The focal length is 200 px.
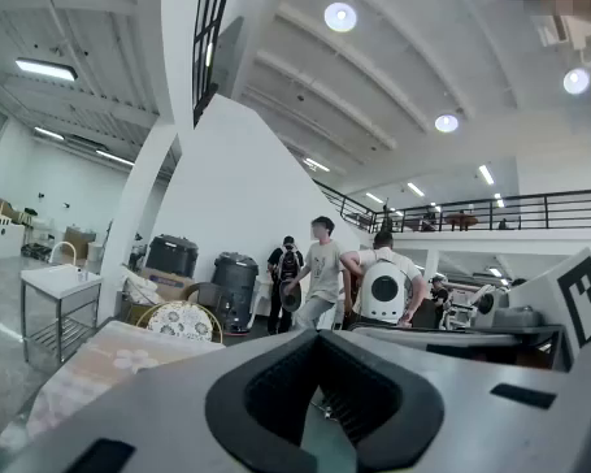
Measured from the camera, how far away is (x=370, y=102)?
4.894 meters

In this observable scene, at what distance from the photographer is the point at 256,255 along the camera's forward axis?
3269mm

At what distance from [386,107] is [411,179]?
2719 millimetres

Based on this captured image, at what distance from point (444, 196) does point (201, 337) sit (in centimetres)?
927.1

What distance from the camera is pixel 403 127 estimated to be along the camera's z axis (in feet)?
17.689

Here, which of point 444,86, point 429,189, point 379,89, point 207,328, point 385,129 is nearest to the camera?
point 207,328

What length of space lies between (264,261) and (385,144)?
6114 millimetres

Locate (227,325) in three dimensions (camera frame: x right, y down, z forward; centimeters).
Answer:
(-88.7, 115.0, 237.5)

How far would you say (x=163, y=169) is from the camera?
438.4 cm

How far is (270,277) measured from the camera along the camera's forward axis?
3.378 m

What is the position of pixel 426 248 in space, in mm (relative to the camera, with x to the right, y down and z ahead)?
(3412, 326, 4478)

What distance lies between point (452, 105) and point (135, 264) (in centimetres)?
822.1

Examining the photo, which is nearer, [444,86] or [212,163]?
[212,163]

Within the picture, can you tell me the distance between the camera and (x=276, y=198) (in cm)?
344.7

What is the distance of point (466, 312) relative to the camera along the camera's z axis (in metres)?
3.256

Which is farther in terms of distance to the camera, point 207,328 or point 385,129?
point 385,129

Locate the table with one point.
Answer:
(108,365)

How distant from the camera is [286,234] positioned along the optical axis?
353.4cm
